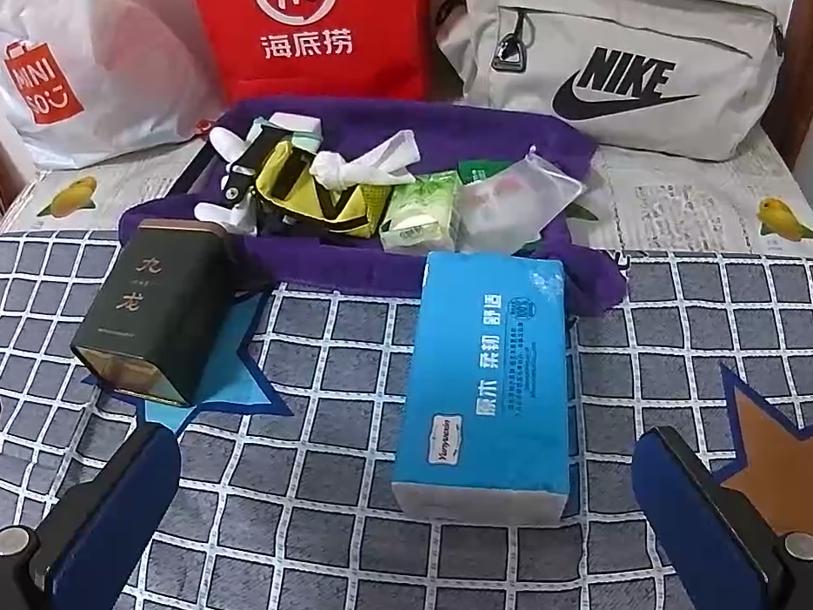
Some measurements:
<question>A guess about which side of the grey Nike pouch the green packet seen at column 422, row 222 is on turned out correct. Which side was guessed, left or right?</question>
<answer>left</answer>
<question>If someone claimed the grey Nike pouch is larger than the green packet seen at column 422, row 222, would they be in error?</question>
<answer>no</answer>
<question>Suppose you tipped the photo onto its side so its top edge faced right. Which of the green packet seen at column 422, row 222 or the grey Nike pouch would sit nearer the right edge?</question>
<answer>the grey Nike pouch</answer>
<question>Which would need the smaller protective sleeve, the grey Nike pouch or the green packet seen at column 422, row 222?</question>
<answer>the green packet</answer>
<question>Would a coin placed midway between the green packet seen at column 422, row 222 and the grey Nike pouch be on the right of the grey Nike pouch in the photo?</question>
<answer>no</answer>
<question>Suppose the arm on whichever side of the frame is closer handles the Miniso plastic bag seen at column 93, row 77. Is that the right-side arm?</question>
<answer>no</answer>
